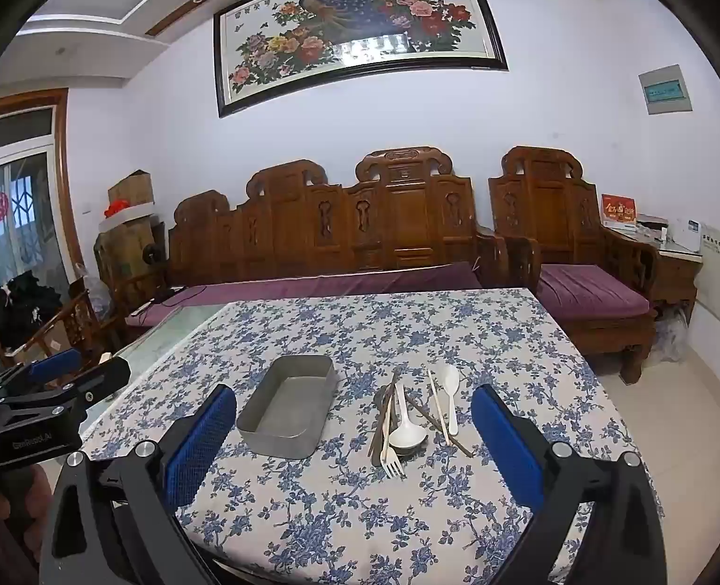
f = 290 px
What's the camera's distance to the empty grey metal tray at pixel (287, 406) (m)? Number only. 0.49
Let me know the depth of the spot at (437, 213). Measure in m. Number only. 1.46
How much further away from here is the spot at (358, 142) than the white fork at pixel (391, 454) (m)? Number only. 1.13
What's the distance to the armchair at pixel (567, 253) from the camera position (m)? Number only. 1.30
For my depth test, please say which of the spot at (409, 385) and the spot at (329, 191) is the farther object. spot at (329, 191)
How far into the scene is the spot at (506, 94), counting from the camera (m)? Number only. 1.19
i need the depth for the spot at (357, 119)
Measure in m. Number only. 1.43
depth from camera for the spot at (529, 473)
Measure in m. Number only. 0.06
